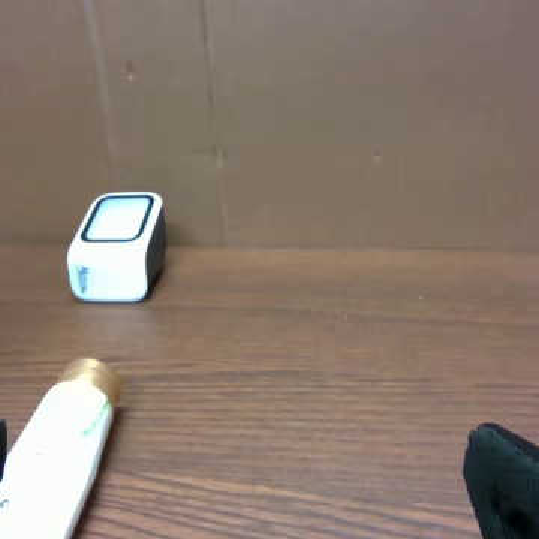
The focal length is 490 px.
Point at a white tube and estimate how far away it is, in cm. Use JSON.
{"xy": [54, 455], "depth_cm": 29.5}
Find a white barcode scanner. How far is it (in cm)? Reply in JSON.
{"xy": [117, 247], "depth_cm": 52.3}
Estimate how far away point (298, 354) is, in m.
0.432
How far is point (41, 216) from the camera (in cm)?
72.0
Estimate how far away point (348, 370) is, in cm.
40.6
